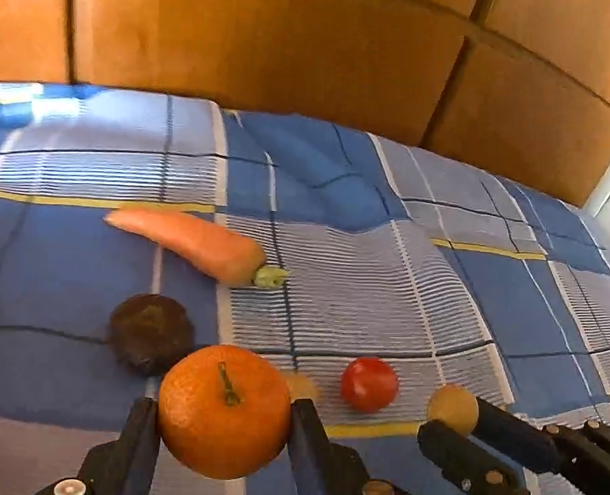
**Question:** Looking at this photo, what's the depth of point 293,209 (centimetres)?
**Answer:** Roughly 30.8cm from the viewpoint.

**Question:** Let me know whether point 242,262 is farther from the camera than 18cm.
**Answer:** Yes.

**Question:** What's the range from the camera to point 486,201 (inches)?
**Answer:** Somewhere near 16.3in.

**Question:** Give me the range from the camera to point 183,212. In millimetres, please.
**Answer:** Looks like 274mm.

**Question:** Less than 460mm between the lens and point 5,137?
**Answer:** Yes.

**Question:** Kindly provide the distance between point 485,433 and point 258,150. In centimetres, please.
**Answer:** Approximately 25.5cm.

